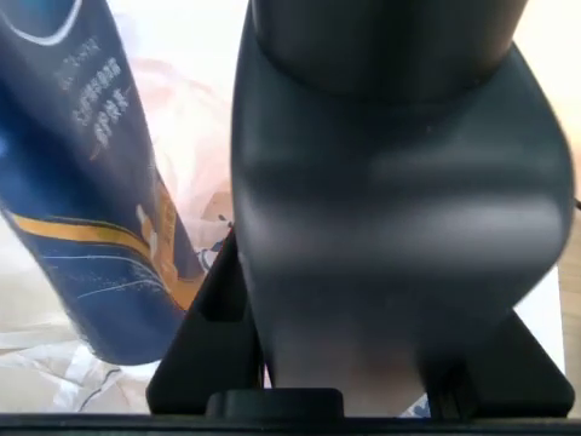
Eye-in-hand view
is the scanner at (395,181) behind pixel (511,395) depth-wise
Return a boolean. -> false
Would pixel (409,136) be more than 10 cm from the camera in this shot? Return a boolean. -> false
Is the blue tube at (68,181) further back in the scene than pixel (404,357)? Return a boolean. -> true
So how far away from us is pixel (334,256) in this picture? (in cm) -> 4.7
